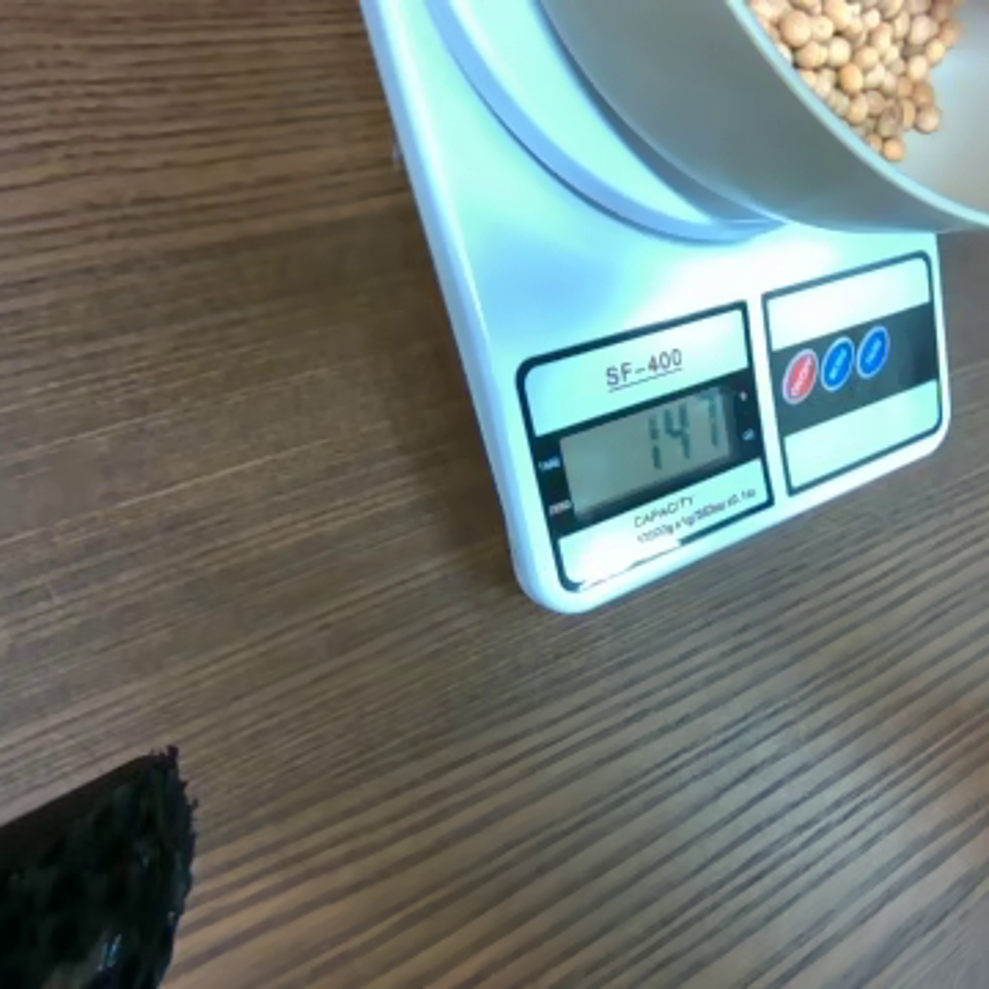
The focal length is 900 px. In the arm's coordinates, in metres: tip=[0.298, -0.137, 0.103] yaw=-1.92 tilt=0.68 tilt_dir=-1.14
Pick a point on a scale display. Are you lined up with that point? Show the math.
Scale display: at (657, 443)
Spot straight below the gripper: (354, 646)
Gap right in the picture: about 0.066 m
Gap up in the picture: about 0.046 m
Picture right, in the arm's axes = (cos(yaw), sin(yaw)) = (cos(-1.92), sin(-1.92)) = (-0.342, -0.940)
Picture up, in the arm's axes = (-sin(yaw), cos(yaw)) = (0.940, -0.342)
Move = gap right * picture right + gap up * picture up = 0.066 * (-0.342, -0.940) + 0.046 * (0.940, -0.342) = (0.021, -0.078) m
Target = tip + move = (0.298, -0.137) + (0.021, -0.078) = (0.319, -0.215) m
Distance to move = sqrt(0.021^2 + (-0.078)^2) = 0.081 m
Lined up (within 0.02 m)? 0.081 >= 0.02, so no
